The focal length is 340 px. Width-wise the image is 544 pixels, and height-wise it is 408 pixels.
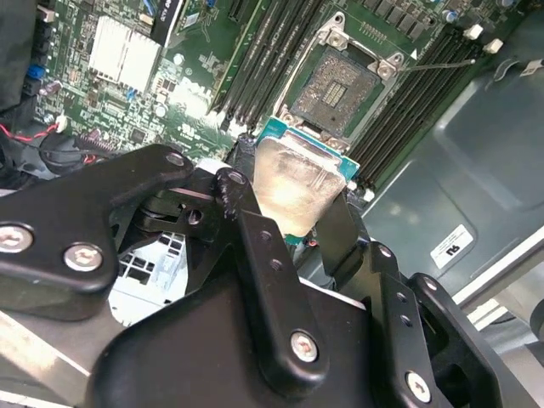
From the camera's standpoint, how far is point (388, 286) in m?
0.095

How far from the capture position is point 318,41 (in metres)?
0.252

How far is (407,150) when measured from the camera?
0.990 feet

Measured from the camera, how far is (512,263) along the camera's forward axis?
0.581ft

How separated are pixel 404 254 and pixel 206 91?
0.204m

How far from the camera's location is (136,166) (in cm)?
9.2

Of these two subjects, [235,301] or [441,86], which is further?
[441,86]

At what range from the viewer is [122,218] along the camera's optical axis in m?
0.085

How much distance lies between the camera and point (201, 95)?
0.277 metres

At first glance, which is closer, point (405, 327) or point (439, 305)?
point (405, 327)

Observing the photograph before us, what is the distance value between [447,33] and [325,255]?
0.210m

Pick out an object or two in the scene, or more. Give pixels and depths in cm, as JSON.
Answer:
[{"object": "thin lever", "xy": [441, 65], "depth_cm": 26.1}, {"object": "cpu", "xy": [297, 183], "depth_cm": 14.5}]

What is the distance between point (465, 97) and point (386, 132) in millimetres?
67

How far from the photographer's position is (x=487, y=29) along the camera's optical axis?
0.241 metres

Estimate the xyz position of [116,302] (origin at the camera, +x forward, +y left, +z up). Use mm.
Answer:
(297, 136, -88)

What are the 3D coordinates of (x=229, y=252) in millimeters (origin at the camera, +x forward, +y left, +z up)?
(90, 11, -13)

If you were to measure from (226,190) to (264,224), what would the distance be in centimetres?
1.9

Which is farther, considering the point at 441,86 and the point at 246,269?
the point at 441,86
